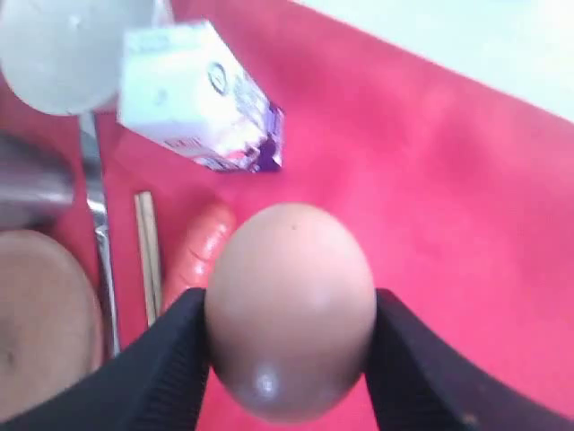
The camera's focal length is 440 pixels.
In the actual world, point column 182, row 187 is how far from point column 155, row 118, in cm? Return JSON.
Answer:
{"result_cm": 11.2}
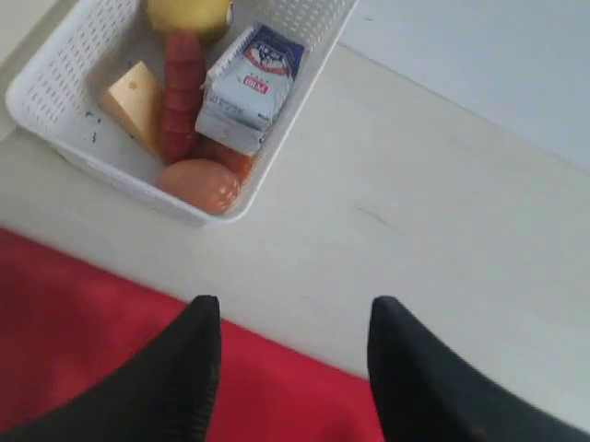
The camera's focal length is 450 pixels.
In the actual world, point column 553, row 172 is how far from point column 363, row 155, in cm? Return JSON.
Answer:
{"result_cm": 19.7}
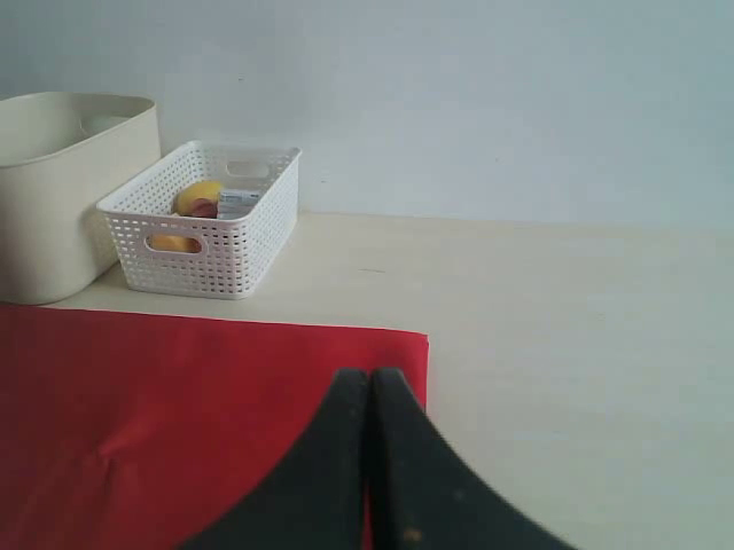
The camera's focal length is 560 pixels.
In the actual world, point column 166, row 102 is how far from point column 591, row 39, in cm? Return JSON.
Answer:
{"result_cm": 47.8}
